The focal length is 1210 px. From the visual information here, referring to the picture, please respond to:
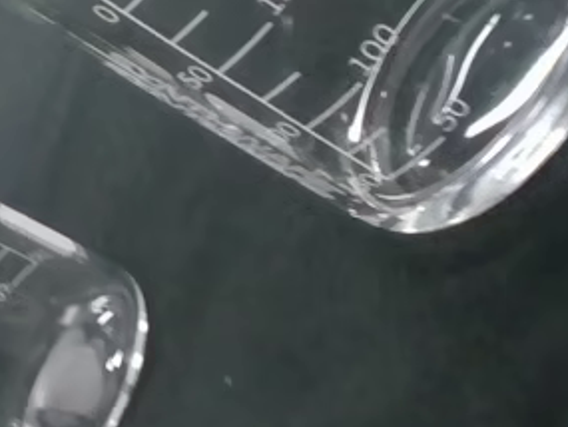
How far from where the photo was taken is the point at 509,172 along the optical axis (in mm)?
195

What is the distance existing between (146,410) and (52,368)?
0.125 feet

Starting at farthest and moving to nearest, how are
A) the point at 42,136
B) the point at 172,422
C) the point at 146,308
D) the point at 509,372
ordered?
1. the point at 42,136
2. the point at 146,308
3. the point at 172,422
4. the point at 509,372

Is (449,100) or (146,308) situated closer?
(449,100)

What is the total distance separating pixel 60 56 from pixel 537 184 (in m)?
0.280

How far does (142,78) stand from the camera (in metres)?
0.189

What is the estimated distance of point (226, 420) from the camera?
23.6 centimetres

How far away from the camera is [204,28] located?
17.3 centimetres

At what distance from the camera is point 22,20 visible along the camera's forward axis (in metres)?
0.511

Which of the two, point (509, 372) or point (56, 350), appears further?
point (56, 350)

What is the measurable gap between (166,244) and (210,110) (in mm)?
108

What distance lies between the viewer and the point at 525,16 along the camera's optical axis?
0.189 metres

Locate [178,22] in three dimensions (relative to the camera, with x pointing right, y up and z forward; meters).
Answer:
(-0.015, 0.027, 0.172)

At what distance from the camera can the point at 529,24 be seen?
0.619 ft

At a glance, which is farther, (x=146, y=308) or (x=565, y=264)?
(x=146, y=308)

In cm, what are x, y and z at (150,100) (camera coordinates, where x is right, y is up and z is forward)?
(-3.8, 3.2, 34.8)

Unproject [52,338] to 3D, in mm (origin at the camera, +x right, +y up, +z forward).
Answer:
(-56, -30, 290)

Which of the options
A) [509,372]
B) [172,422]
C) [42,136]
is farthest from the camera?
[42,136]

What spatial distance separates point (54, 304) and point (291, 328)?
7.9cm

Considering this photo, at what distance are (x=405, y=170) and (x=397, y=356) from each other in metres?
0.031

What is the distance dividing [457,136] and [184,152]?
13.2 centimetres

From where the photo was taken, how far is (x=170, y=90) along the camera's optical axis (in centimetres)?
18.8

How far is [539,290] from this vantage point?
0.184 m
